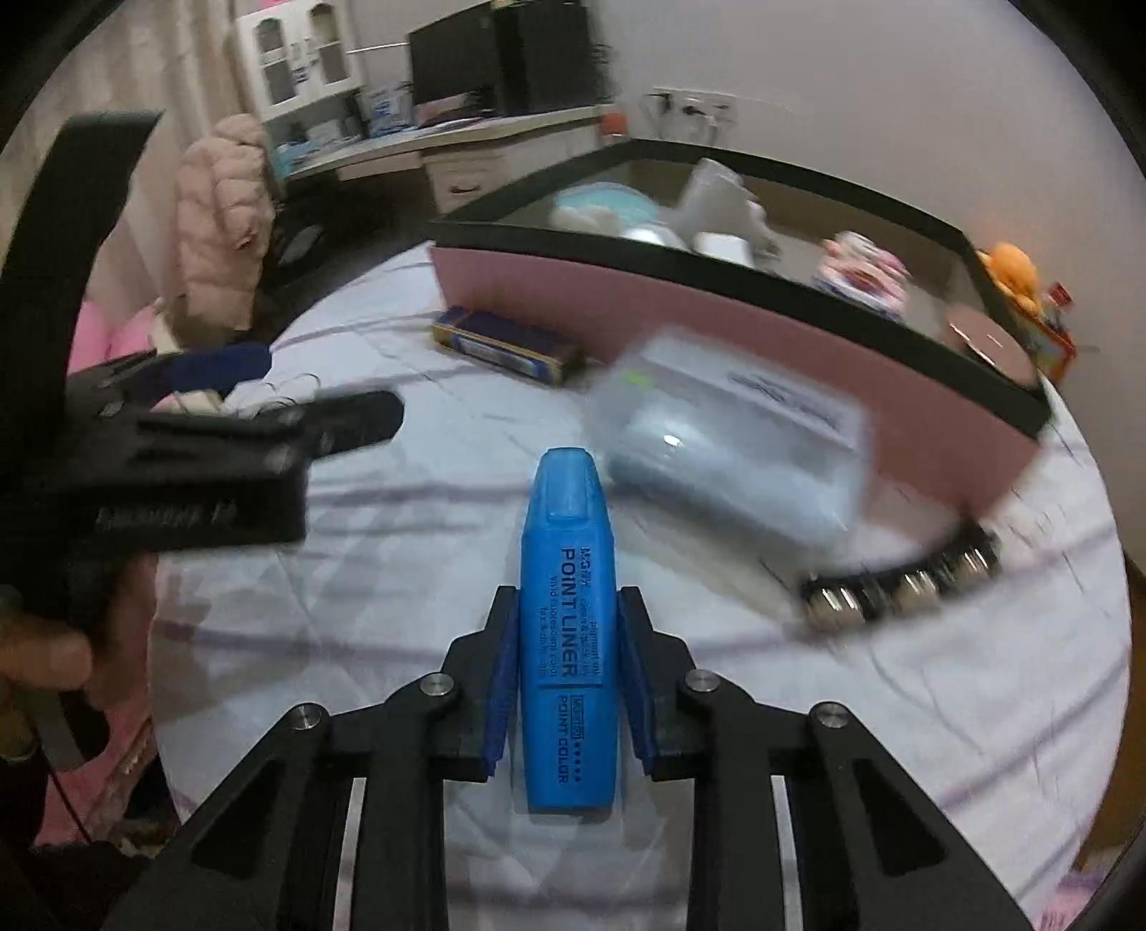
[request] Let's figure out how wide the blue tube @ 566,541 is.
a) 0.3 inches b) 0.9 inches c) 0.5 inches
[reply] b) 0.9 inches
